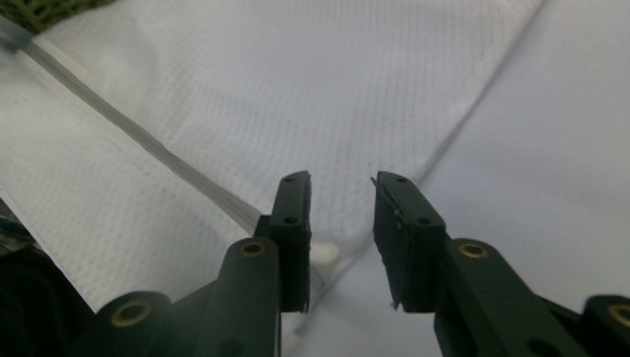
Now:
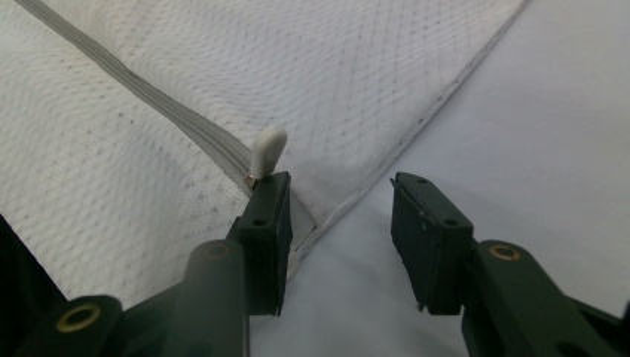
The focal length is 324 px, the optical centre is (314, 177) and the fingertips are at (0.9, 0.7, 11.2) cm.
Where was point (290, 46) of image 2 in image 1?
[298, 135]
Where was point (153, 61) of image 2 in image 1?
[189, 145]
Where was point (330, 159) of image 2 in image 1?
[333, 231]
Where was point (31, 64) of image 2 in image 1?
[89, 147]
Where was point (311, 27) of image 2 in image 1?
[314, 118]
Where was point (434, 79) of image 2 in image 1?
[411, 165]
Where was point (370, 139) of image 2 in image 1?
[362, 213]
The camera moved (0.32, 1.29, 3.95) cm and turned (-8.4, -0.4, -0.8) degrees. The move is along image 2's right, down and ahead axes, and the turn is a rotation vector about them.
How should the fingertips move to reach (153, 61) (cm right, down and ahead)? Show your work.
In image 1: (189, 145)
Lens distortion: small
Corrected for the turn = (189, 145) rotated by (8.4, 0.4, 0.8) degrees = (189, 94)
Parallax in x = 189 - 153 = 36 px
Pixels from centre = 189 - 314 = -125 px
Depth = (focal length * move right - pixels from centre * move ahead) / parallax = (324 * 0.32 - (-125) * 3.95) / 36 = (103.68 - (-493.75)) / 36 = 597.43 / 36 = 16.6 cm
Right of the camera = (x - centre x) * depth / focal length = (153 - 314) * 16.6 / 324 = -8.2 cm
Down from the camera = (y - centre y) * depth / focal length = (61 - 177) * 16.6 / 324 = -5.9 cm
From the fingertips = (right, down, depth) - fingertips = (-8.2, -5.9, 16.6) - (0.9, 0.7, 11.2) = (-9.1, -6.6, 5.4) cm
Would the fingertips close on that exact spot? no
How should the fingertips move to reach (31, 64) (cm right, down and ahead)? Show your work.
In image 1: (89, 147)
Lens distortion: small
Corrected for the turn = (89, 147) rotated by (8.4, 0.4, 0.8) degrees = (87, 95)
Parallax in x = 87 - 31 = 56 px
Pixels from centre = 87 - 314 = -227 px
Depth = (focal length * move right - pixels from centre * move ahead) / parallax = (324 * 0.32 - (-227) * 3.95) / 56 = (103.68 - (-896.65)) / 56 = 1000.33 / 56 = 17.9 cm
Right of the camera ≈ -15.8 cm
Down from the camera ≈ -6.3 cm
From the fingertips = (right, down, depth) - fingertips = (-15.8, -6.3, 17.9) - (0.9, 0.7, 11.2) = (-16.7, -7.0, 6.7) cm
Would the fingertips close on that exact spot? no
